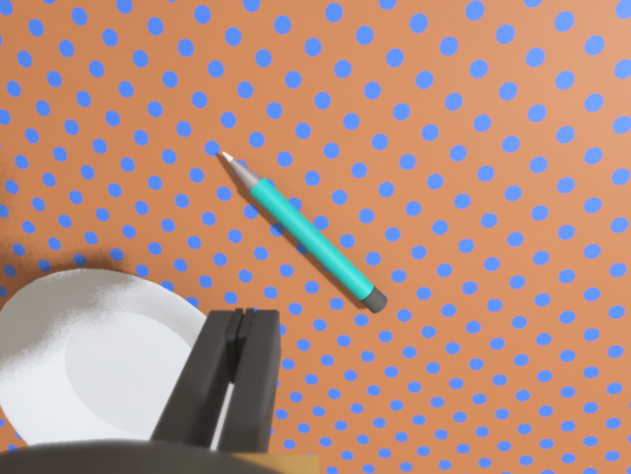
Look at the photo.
Prompt: Does pixel (174, 61) fall at a range of less than 4 in from the camera? (yes/no)
Response: no

Prompt: Check the photo: how much farther is pixel (40, 427) than the marker at (309, 237)?
Response: 2.3 in farther.

Prompt: So how far away from us is the plate at (91, 356) in this picture?
Response: It's about 10.9 in away.

